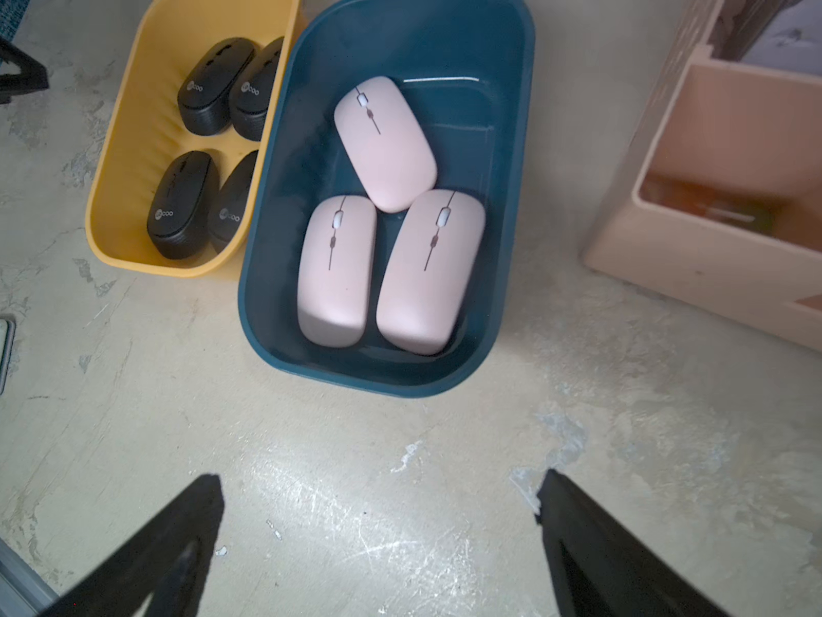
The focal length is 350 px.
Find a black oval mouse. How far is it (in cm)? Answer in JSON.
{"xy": [202, 97], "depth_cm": 32.4}
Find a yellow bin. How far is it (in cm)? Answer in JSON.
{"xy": [181, 26], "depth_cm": 33.2}
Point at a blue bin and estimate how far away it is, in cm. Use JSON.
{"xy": [452, 50], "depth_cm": 25.8}
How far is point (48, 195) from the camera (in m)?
0.410
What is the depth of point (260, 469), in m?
0.273
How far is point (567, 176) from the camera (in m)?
0.246
